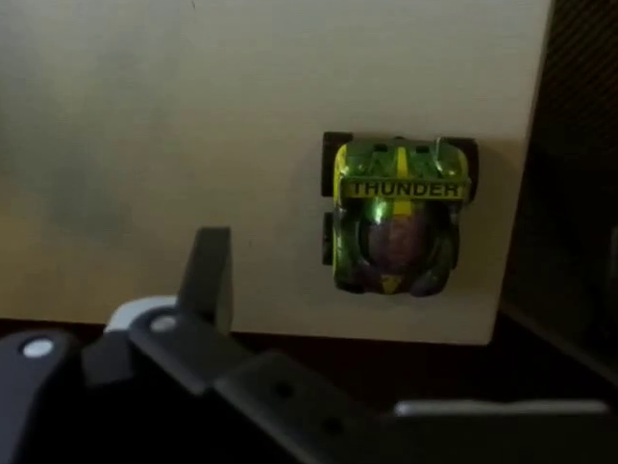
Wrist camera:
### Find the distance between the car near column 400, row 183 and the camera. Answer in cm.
27 cm

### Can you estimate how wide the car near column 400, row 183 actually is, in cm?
5 cm

